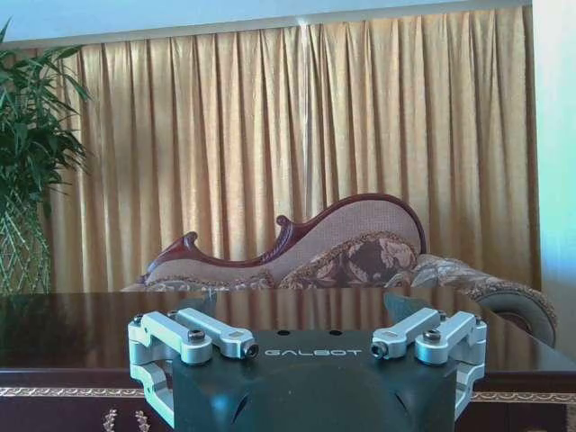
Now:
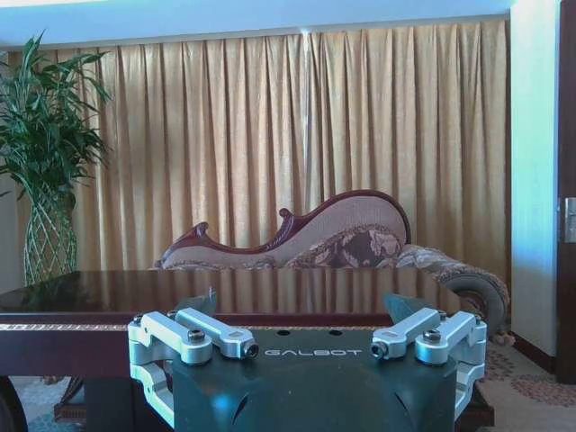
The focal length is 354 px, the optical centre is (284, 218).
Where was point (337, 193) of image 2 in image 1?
[340, 197]
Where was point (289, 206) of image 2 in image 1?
[288, 213]
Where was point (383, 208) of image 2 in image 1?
[394, 213]
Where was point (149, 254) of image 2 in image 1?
[137, 268]
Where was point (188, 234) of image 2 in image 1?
[175, 245]
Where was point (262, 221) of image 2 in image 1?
[258, 231]
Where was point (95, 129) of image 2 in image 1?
[73, 131]
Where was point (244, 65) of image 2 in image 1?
[237, 61]
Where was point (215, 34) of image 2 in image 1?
[205, 27]
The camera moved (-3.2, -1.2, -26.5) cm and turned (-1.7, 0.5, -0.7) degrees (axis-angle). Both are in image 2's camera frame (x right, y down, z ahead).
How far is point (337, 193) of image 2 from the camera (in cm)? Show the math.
Match in image 1: (340, 197)
Lens distortion: small
Without the rotation = (340, 197) rotated by (1.7, -0.5, 0.7) degrees = (337, 187)
Disparity in y = 187 - 193 = -6 px, too small to triangulate
Estimated depth ~ 285.1 cm
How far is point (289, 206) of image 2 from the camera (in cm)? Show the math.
Match in image 1: (288, 213)
Lens distortion: small
Without the rotation = (288, 213) rotated by (1.7, -0.5, 0.7) degrees = (285, 203)
Disparity in x = 285 - 289 = -4 px, too small to triangulate
Estimated depth ~ 280.8 cm
